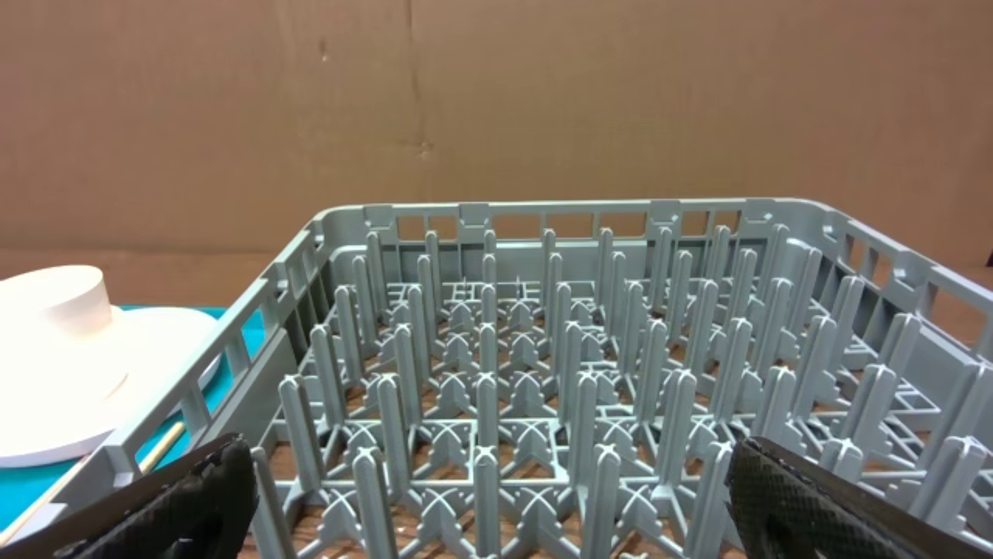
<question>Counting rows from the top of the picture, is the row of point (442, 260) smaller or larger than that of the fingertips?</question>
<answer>Smaller.</answer>
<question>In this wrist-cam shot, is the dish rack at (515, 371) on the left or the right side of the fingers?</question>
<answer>Right.</answer>
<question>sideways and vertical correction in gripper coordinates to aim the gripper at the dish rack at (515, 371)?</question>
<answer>16 mm to the right; 142 mm down.</answer>
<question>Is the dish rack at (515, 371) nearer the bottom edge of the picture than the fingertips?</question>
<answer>No.</answer>
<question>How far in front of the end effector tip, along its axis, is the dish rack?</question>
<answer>Approx. 232 mm.</answer>
